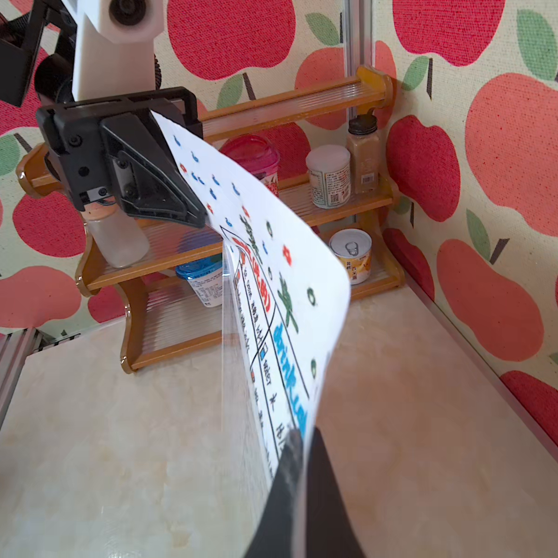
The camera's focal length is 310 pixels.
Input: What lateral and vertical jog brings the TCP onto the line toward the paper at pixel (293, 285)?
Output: Move the gripper 0.003 metres to the left and 0.037 metres up.
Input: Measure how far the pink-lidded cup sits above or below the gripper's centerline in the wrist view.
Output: 0.029 metres up in the tool frame.
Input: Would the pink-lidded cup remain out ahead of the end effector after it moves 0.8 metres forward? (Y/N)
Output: N.
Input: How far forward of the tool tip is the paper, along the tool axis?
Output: About 0.027 metres, forward only.
